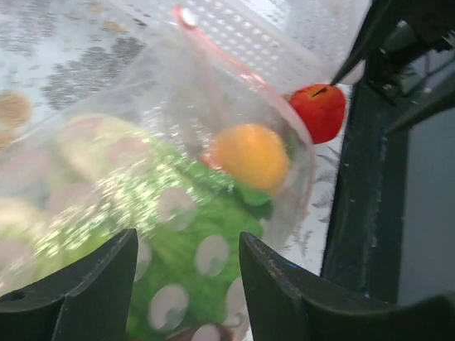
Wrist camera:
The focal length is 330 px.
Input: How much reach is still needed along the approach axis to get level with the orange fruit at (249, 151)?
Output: 0.127m.
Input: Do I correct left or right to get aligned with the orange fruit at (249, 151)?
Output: Right.
